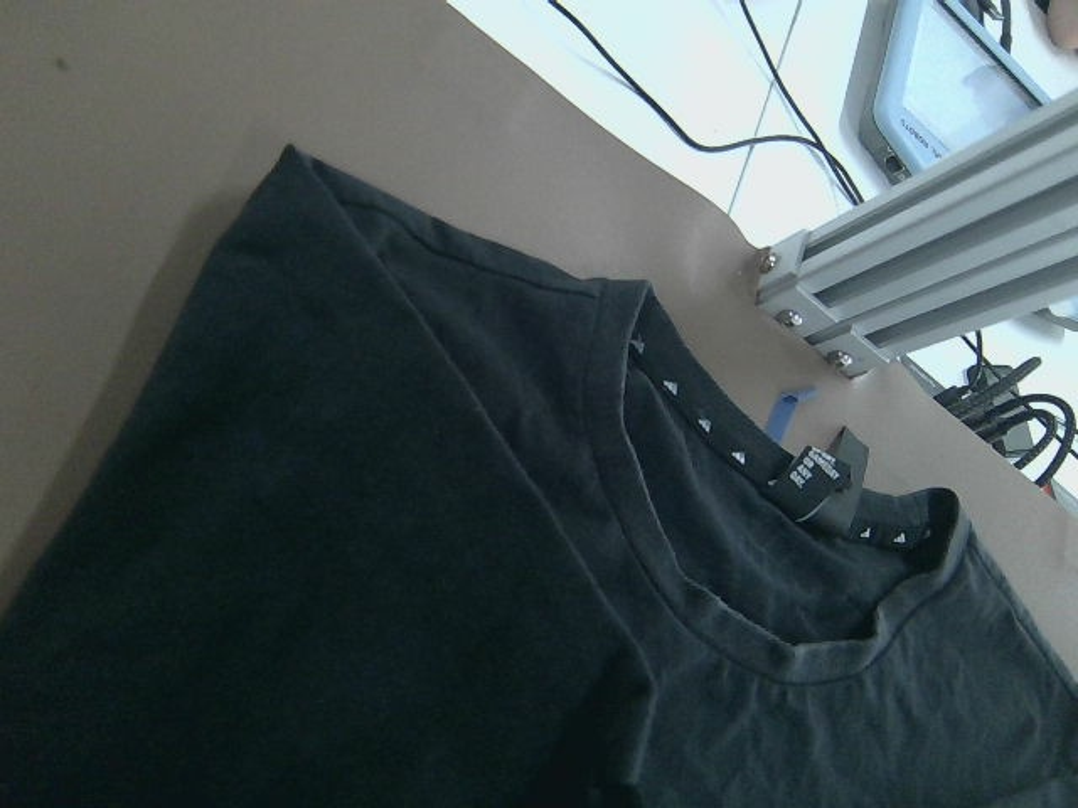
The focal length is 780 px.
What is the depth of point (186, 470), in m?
0.204
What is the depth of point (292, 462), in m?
0.220
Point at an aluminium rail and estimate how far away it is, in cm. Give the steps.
Position in the image: (918, 236)
Edges: (908, 180), (985, 326)
Size in the image = √((985 - 908)² + (326 - 180)²) = 165 px
True size ≈ 6.4 cm
Distance from the camera = focal length × true size / size in the image = 780 × 6.4 / 165 = 30.3 cm
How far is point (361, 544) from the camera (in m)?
0.225
